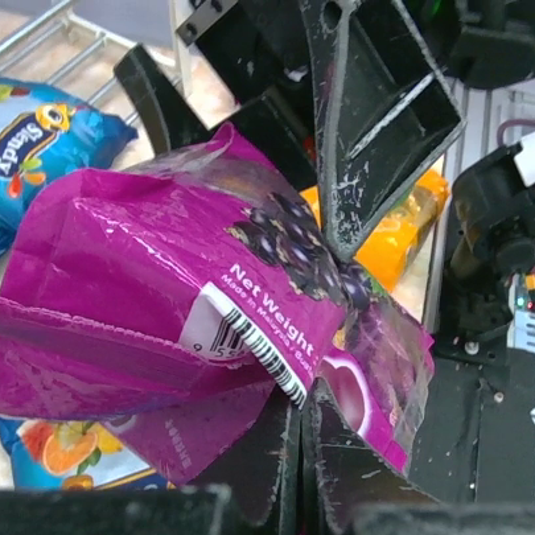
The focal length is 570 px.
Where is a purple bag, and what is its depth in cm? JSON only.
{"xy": [172, 280], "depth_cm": 11.3}
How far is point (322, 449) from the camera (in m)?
0.095
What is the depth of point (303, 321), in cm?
13.3
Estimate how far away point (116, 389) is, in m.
0.127
